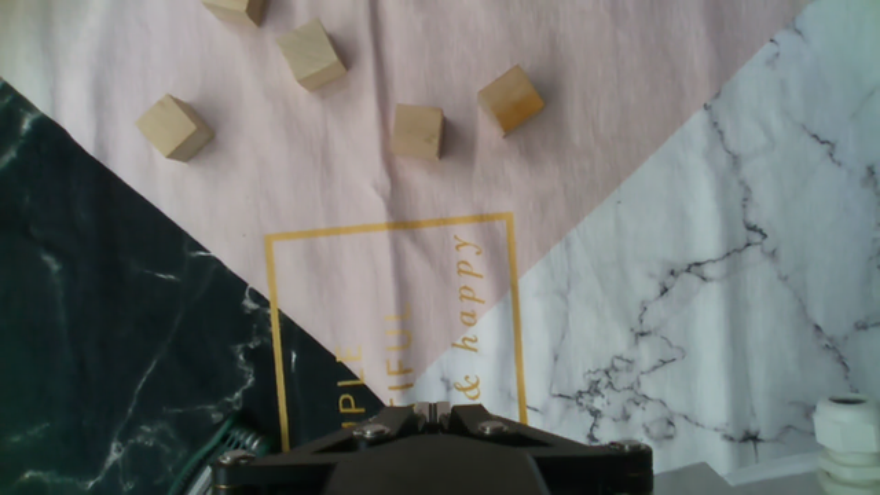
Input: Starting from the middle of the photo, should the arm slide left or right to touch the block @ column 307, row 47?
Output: left
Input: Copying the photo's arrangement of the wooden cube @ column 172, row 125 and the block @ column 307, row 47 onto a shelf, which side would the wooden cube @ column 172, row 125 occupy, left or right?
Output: left
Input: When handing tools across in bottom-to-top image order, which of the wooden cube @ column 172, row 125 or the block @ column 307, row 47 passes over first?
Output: the wooden cube
